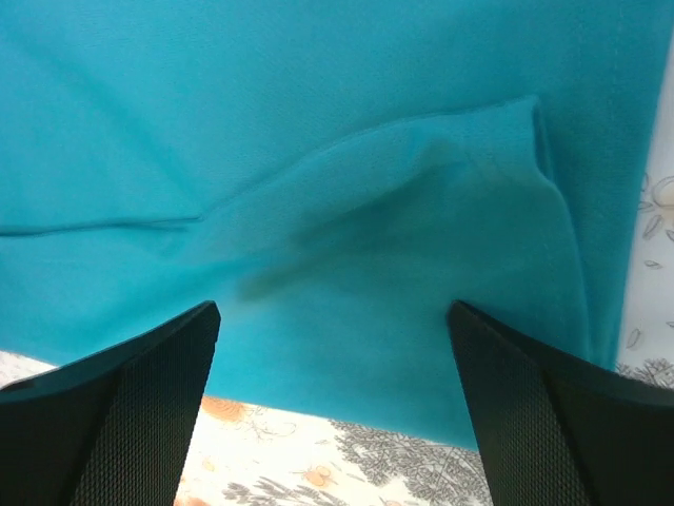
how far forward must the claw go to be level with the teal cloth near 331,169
1.4 in.
